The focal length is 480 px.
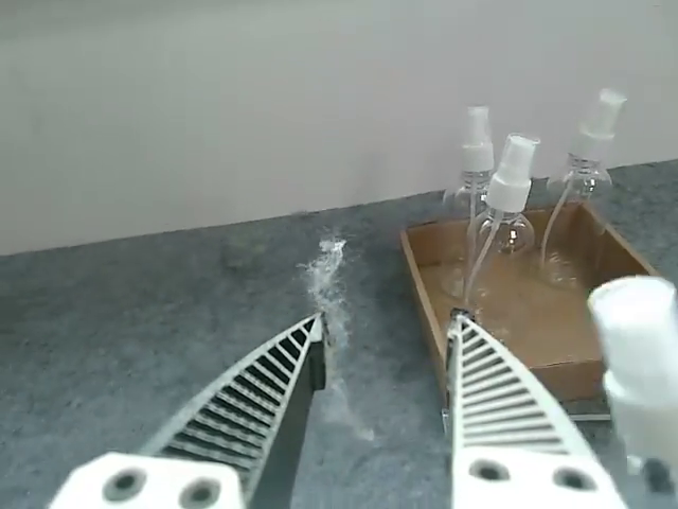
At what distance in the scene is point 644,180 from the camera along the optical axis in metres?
0.478

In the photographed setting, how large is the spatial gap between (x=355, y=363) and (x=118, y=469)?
0.269m

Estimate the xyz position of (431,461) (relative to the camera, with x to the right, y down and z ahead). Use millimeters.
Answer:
(53, 119, 273)

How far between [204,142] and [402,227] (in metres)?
0.205

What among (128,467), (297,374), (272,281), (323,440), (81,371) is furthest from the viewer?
(272,281)

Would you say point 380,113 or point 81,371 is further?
point 380,113

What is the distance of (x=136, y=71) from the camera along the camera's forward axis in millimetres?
411

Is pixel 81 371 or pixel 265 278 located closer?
pixel 81 371

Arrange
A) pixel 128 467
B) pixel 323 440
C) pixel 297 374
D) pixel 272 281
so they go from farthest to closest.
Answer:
1. pixel 272 281
2. pixel 323 440
3. pixel 297 374
4. pixel 128 467

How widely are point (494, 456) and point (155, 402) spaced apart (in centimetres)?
30.4

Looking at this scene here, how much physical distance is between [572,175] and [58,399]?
394mm

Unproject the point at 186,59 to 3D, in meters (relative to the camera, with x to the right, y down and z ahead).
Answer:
(-0.128, -0.164, 0.409)

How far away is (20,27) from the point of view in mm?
383

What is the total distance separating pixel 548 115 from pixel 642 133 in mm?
106

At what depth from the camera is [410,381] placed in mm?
319

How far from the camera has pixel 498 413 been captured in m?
0.092

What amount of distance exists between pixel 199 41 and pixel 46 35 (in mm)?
123

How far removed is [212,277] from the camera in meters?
0.437

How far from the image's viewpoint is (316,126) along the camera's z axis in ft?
1.487

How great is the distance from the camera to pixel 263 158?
469mm

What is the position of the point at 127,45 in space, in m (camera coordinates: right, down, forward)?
(-0.174, -0.172, 0.398)

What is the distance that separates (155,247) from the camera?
0.490 meters

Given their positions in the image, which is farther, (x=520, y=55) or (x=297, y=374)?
(x=520, y=55)
